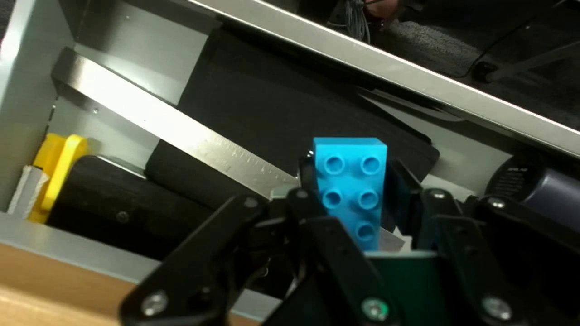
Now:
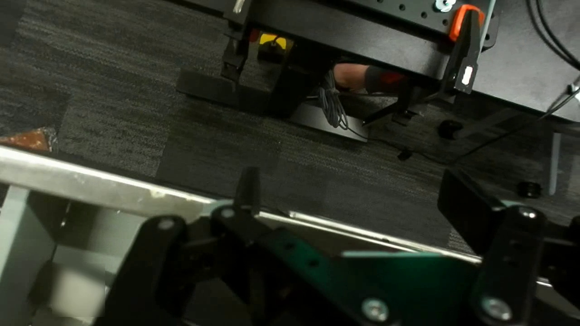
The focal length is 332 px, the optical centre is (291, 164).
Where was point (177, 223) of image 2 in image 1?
on the gripper
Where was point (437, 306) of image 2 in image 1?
on the gripper
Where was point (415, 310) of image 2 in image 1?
on the gripper
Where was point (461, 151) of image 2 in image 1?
hidden
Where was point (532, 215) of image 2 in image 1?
on the gripper
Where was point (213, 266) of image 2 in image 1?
on the gripper
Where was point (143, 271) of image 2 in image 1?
on the gripper
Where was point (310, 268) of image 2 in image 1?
on the gripper
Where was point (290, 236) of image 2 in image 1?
on the gripper
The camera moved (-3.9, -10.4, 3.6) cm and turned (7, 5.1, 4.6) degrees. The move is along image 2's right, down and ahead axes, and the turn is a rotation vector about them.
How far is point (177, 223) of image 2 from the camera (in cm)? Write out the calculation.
Same point in image 1: it moves with the camera, so can't triangulate
Depth: about 10.4 cm
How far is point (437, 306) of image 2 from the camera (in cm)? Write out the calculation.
Same point in image 1: it moves with the camera, so can't triangulate
Depth: about 7.9 cm
